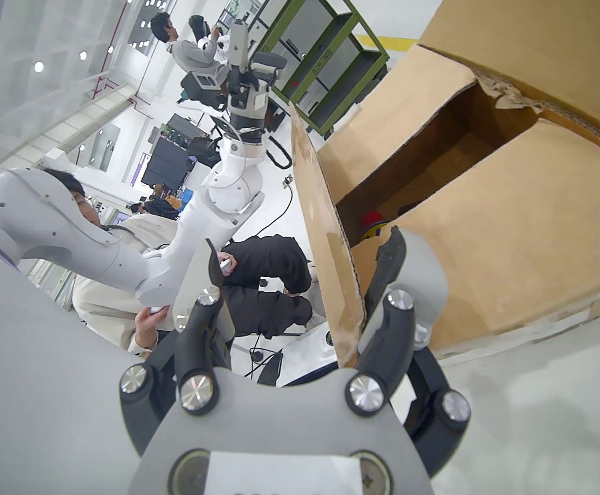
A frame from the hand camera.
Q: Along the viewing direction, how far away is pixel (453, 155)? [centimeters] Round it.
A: around 34 cm
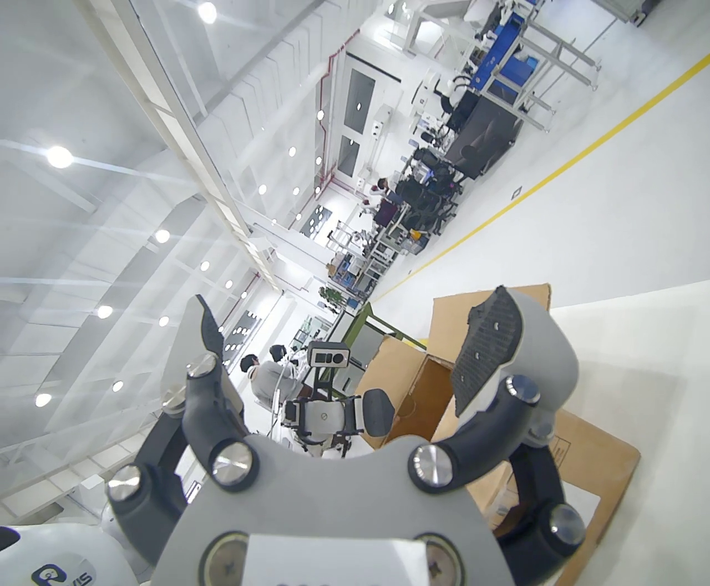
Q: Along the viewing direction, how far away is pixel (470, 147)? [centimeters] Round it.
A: around 393 cm
